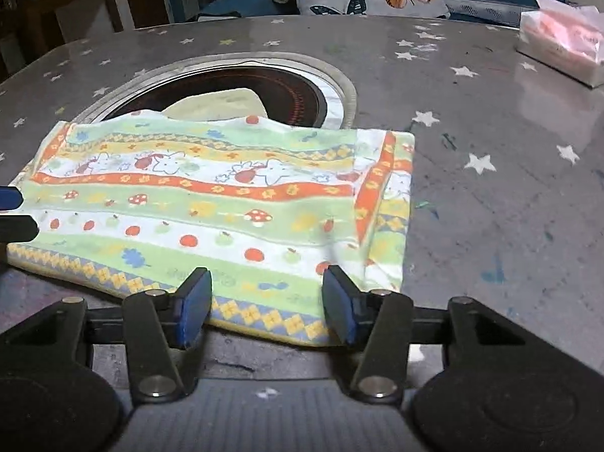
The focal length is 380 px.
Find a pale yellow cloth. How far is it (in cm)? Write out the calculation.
Pixel: (216, 104)
Opposite edges: (163, 110), (261, 101)
Size in pixels = √((261 - 163)² + (110 - 101)²) = 98 px
Real size ≈ 9.5 cm
Distance = focal length · real size / size in pixels = 380 · 9.5 / 98 = 36.8 cm
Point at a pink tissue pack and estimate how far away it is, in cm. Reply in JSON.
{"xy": [570, 43], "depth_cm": 30.6}
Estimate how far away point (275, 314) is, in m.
0.16
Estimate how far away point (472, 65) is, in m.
0.36
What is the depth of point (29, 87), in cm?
55.9
